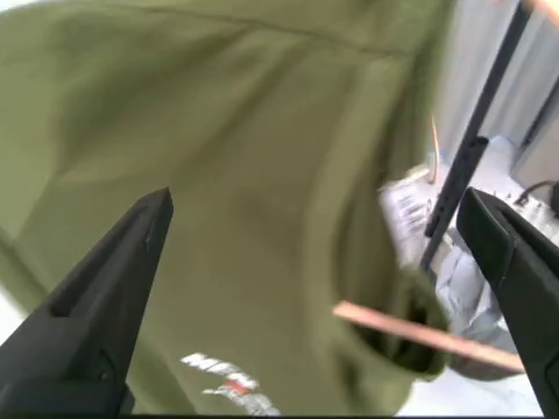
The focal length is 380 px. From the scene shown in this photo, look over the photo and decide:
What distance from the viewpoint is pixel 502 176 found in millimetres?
1667

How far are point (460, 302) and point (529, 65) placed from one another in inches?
48.73

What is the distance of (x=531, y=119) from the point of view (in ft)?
5.538

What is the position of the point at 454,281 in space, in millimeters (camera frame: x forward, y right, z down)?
(841, 399, 163)

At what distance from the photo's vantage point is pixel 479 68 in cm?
140.4

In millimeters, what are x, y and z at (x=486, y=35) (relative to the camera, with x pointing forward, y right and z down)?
(1309, 736, -619)

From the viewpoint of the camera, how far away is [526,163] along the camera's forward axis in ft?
5.242

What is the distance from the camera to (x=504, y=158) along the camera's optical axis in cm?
173.6

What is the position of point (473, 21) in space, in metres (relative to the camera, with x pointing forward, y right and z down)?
(1.263, 0.666, -0.645)

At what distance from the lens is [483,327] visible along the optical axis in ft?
2.610

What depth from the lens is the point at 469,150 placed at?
0.698 metres

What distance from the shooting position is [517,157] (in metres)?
1.726

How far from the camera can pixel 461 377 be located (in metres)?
1.107
